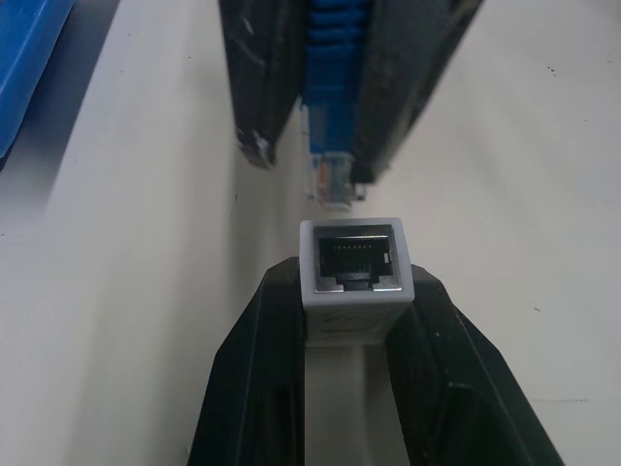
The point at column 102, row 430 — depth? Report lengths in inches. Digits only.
3.7

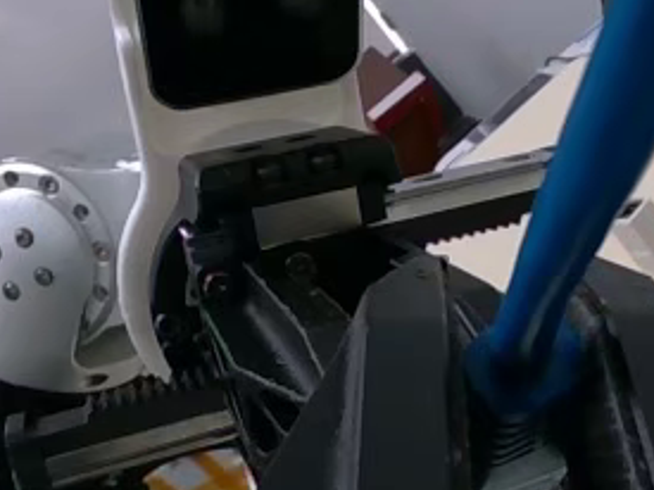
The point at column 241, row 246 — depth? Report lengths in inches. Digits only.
6.6

